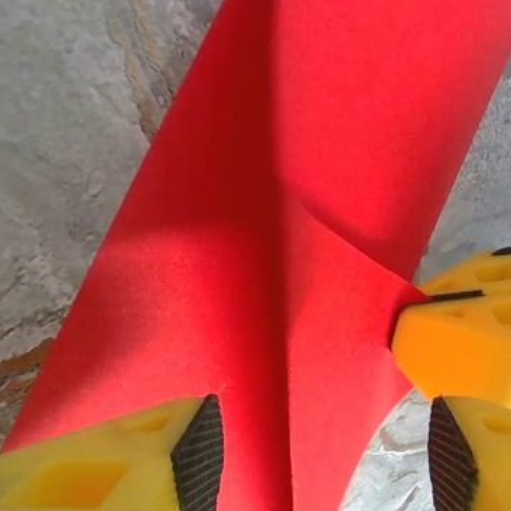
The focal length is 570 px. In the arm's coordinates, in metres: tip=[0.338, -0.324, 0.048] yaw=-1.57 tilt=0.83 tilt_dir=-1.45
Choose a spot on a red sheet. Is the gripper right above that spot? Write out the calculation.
Red sheet: pixel (247, 279)
Spot straight below the gripper: (207, 352)
Gap right in the image: about 0.010 m
Gap up in the image: about 0.012 m
Image right, in the arm's axes = (cos(yaw), sin(yaw)) = (cos(-1.57), sin(-1.57)) = (0.001, -1.000)
Image up, in the arm's axes = (-sin(yaw), cos(yaw)) = (1.000, 0.001)
Move = gap right * image right + gap up * image up = 0.010 * (0.001, -1.000) + 0.012 * (1.000, 0.001) = (0.012, -0.010) m
New position = tip + move = (0.338, -0.324) + (0.012, -0.010) = (0.350, -0.334) m
Distance to move = sqrt(0.012^2 + (-0.010)^2) = 0.016 m
Lined up (within 0.02 m)? 0.016 < 0.02, so yes
